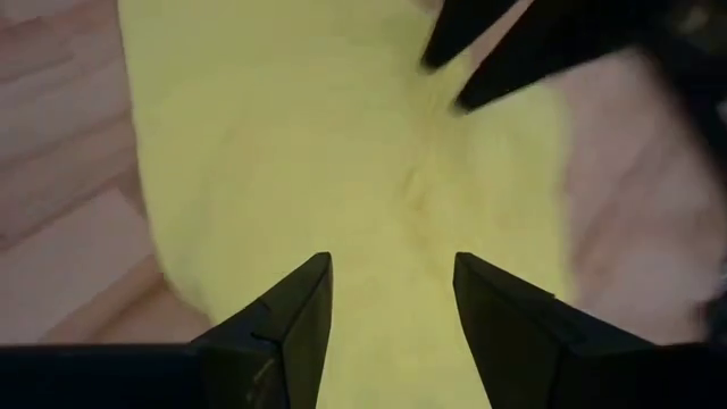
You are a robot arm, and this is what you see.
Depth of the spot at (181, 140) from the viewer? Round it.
21 cm
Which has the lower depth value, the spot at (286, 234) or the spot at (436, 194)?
The spot at (286, 234)
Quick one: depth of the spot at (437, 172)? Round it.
29 cm
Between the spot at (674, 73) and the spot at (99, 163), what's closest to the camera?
The spot at (99, 163)
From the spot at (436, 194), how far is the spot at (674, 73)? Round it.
40 cm
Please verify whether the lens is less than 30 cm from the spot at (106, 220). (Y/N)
Y
